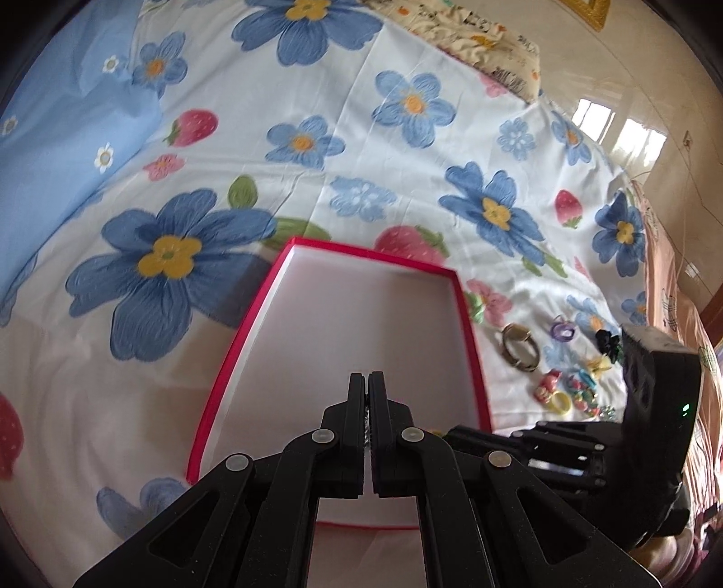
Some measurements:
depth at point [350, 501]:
16 centimetres
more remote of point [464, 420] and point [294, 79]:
Point [294, 79]
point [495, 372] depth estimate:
28 centimetres
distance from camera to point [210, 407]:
17 centimetres
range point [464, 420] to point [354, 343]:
13 centimetres
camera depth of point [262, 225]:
34 centimetres
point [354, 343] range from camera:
27 centimetres
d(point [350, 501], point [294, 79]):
61 centimetres
